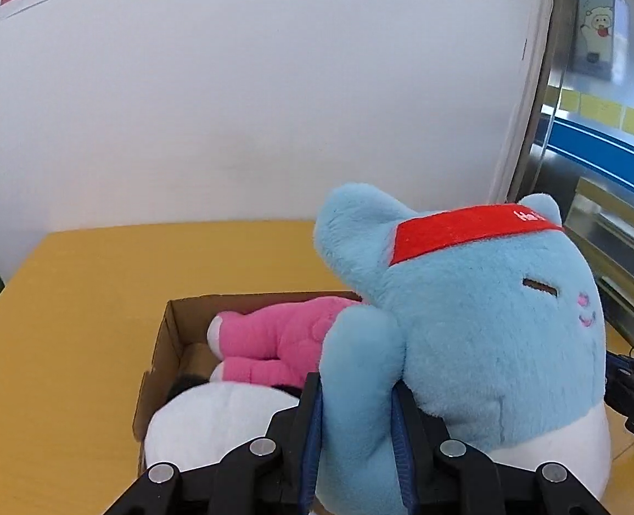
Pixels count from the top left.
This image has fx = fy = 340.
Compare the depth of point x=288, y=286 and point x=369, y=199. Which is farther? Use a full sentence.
Between point x=288, y=286 and point x=369, y=199, the greater distance from the camera belongs to point x=288, y=286.
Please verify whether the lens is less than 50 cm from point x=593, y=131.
Nope
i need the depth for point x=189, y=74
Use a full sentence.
The distance between the lens and point x=189, y=74 is 63.8 cm.
